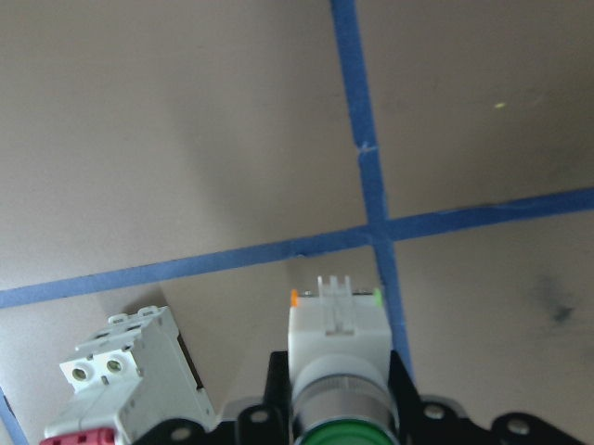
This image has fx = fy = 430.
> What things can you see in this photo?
A black gripper, a white part with a metal ring and a green end, a white circuit breaker with a red part, and blue tape on a grey surface.
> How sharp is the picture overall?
Somewhat soft and slightly blurry
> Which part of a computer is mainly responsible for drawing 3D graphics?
The graphics card (GPU)
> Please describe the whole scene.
The camera looks down at a plain grey surface marked with crossing lines of blue tape. A black gripper at the bottom edge is around a white part with a metal ring and a green end. A white electrical device with a red part is at the lower left.
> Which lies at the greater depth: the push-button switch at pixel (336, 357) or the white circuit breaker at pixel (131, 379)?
the white circuit breaker
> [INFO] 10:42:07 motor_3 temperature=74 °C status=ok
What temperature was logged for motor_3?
74 °C
